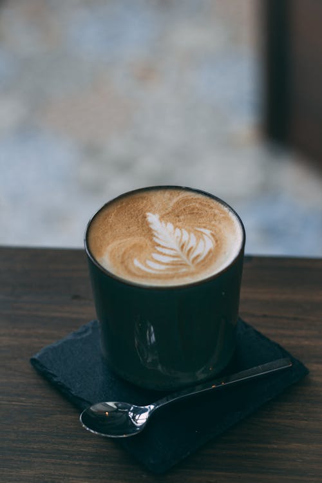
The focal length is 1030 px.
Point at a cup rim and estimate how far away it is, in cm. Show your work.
Position in the image: (163, 286)
Edges: (85, 245), (245, 235)
Span in the image = √((245 − 85)² + (245 − 235)²) = 160 px
True span ≈ 7.7 cm
Distance = focal length × true span ÷ span in the image = 1030 × 7.7 ÷ 160 = 49.6 cm
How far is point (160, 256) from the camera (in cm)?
51.9
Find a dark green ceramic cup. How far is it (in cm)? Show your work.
Position in the image: (167, 323)
Edges: (102, 335), (237, 310)
Span in the image = √((237 − 102)² + (335 − 310)²) = 137 px
True span ≈ 6.8 cm
Distance = focal length × true span ÷ span in the image = 1030 × 6.8 ÷ 137 = 51.1 cm
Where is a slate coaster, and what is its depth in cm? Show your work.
Position in the image: (171, 420)
Edges: (32, 364), (306, 373)
Span in the image = √((306 − 32)² + (373 − 364)²) = 274 px
True span ≈ 14.2 cm
Distance = focal length × true span ÷ span in the image = 1030 × 14.2 ÷ 274 = 53.4 cm
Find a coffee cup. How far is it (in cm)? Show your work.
Position in the image: (165, 284)
Edges: (163, 186), (169, 389)
Span in the image = √((169 − 163)² + (389 − 186)²) = 203 px
True span ≈ 10.2 cm
Distance = focal length × true span ÷ span in the image = 1030 × 10.2 ÷ 203 = 51.8 cm
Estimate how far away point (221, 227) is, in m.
0.530
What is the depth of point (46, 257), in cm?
63.9
